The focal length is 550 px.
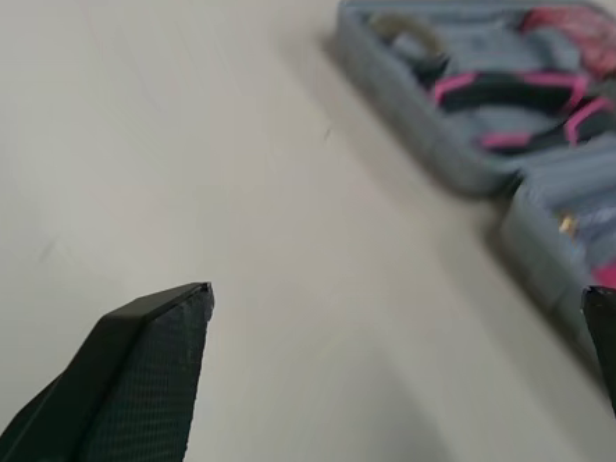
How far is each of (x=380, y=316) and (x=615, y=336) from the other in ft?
0.254

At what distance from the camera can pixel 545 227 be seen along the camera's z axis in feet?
0.583

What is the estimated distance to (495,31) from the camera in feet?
0.957

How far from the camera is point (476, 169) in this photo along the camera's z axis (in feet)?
0.653

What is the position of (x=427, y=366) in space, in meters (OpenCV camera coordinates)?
(0.034, 0.038, 0.151)

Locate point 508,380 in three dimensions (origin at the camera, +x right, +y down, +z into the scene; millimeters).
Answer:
(58, 43, 153)

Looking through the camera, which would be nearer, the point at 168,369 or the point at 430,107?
the point at 168,369

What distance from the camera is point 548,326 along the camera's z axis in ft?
0.560

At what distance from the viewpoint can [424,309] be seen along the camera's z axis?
163mm

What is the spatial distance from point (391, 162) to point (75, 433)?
0.165 m

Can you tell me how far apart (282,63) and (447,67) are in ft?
0.242

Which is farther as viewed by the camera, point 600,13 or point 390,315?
point 600,13

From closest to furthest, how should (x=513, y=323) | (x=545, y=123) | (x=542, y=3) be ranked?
(x=513, y=323)
(x=545, y=123)
(x=542, y=3)

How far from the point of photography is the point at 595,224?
0.648ft

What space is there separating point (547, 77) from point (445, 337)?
0.509ft

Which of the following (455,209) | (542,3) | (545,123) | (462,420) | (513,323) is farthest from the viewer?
(542,3)

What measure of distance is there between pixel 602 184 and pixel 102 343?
204mm

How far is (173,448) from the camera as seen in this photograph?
0.264ft

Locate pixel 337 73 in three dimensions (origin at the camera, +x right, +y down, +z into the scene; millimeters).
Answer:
(13, -68, 240)

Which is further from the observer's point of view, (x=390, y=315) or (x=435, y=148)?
(x=435, y=148)

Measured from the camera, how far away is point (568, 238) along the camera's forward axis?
17.6cm

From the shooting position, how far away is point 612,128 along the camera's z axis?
0.240 m
